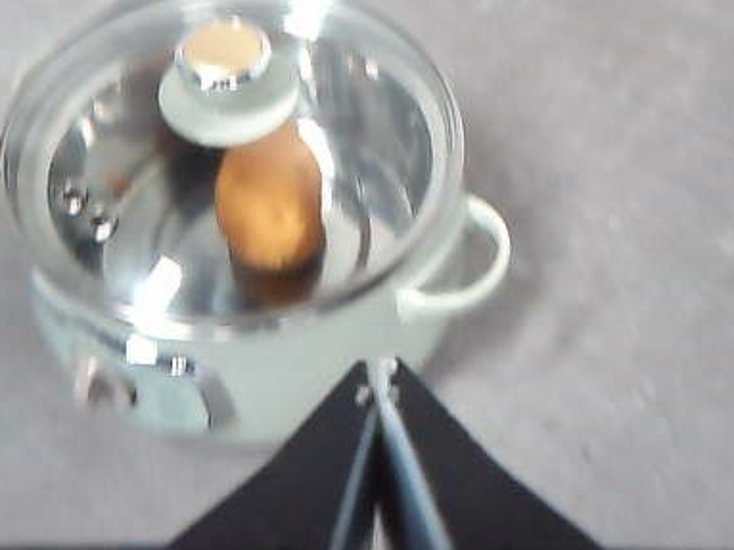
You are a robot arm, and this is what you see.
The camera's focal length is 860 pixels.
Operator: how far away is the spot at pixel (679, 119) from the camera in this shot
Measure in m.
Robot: 0.639 m from the camera.
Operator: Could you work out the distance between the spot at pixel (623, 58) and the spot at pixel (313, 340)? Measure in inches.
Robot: That's roughly 16.1 in.
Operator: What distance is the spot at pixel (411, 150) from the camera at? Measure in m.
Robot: The spot at pixel (411, 150) sits about 0.502 m away.
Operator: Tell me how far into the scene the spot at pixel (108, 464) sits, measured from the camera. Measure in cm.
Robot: The spot at pixel (108, 464) sits about 50.6 cm away.
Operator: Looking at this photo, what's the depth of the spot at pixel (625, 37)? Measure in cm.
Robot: The depth is 69.1 cm.
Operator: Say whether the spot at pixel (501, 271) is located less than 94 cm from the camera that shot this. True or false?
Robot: true
